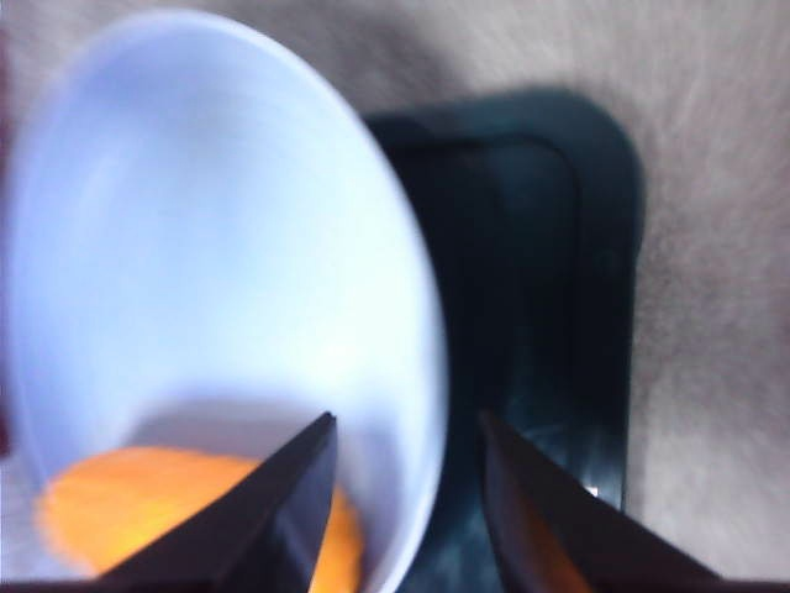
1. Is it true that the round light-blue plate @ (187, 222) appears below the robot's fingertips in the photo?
No.
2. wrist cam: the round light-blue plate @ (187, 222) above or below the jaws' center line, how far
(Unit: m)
Go 0.022 meters up.
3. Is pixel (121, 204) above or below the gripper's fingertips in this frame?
Pixel (121, 204) appears above the gripper's fingertips in the frame.
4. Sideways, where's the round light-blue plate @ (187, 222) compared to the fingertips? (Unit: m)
For the round light-blue plate @ (187, 222): 0.082 meters to the left.
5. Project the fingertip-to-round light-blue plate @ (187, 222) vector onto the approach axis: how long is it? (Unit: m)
Still 0.100 meters.
